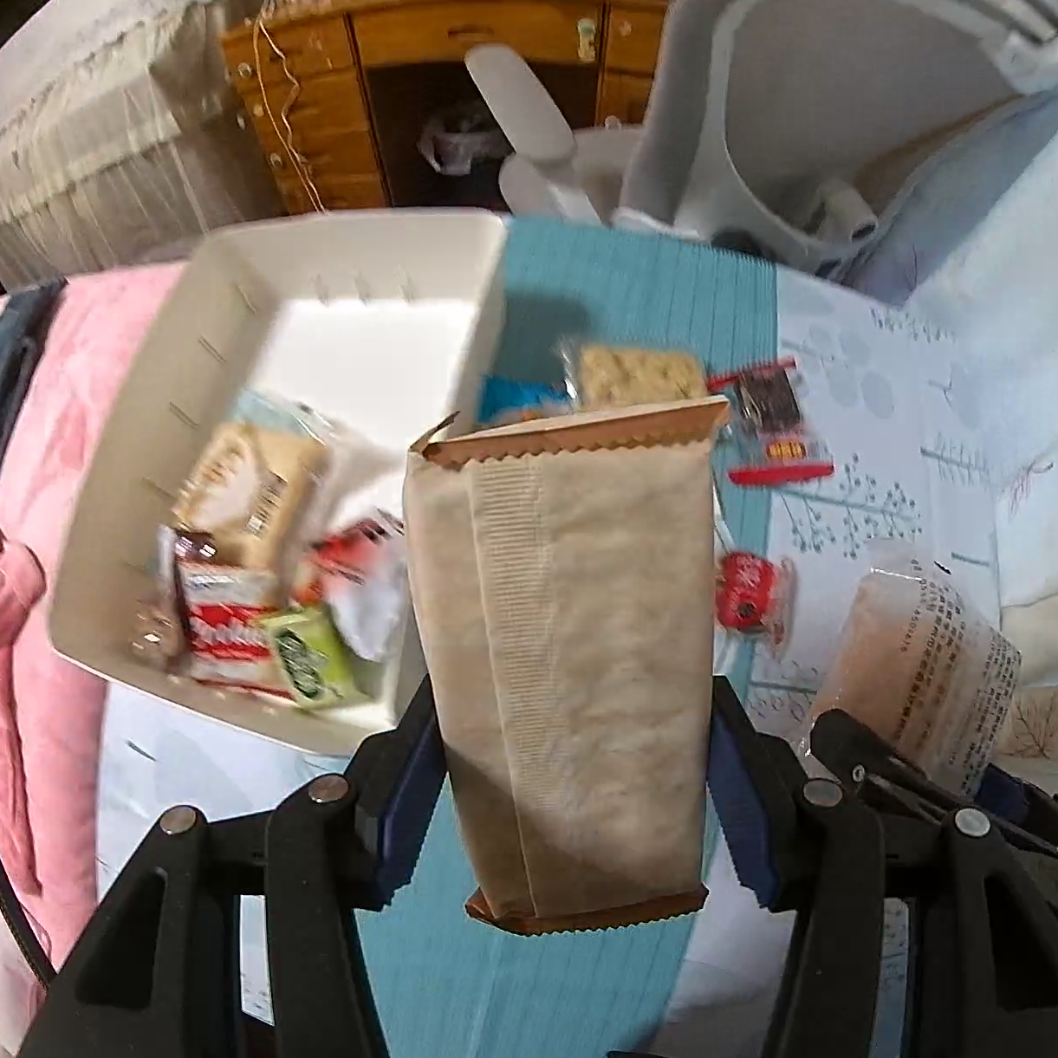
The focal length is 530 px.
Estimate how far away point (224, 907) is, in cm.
5.7
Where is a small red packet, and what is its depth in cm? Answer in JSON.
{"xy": [749, 591], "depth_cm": 28.1}
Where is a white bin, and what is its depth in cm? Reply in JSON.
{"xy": [138, 451], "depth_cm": 27.3}
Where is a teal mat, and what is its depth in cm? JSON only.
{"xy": [658, 295], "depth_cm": 37.2}
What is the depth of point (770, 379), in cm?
33.0
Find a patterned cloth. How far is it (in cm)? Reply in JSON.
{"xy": [874, 504], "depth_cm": 33.4}
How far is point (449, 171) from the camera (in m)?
1.121
